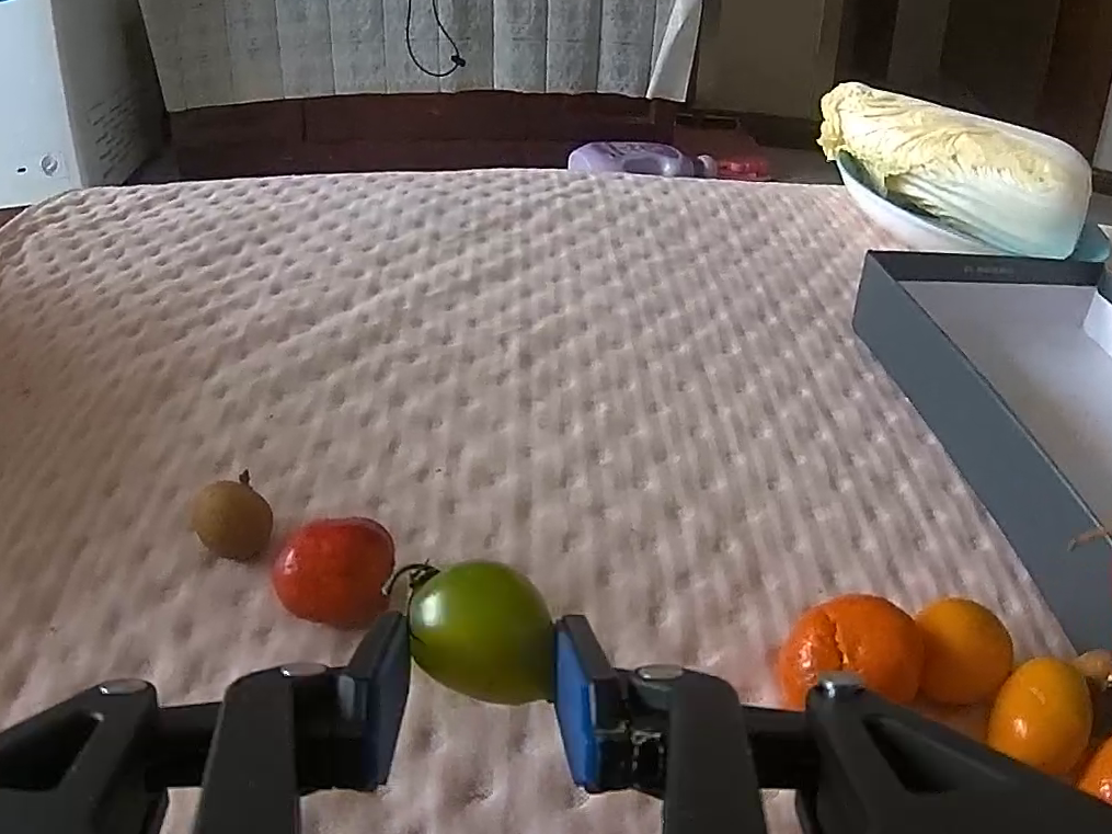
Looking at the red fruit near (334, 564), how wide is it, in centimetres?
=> 3.2 cm
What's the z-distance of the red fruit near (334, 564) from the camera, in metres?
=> 0.222 m
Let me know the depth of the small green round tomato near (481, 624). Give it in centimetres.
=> 14.6 cm
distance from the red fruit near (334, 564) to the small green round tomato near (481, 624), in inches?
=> 3.4 in
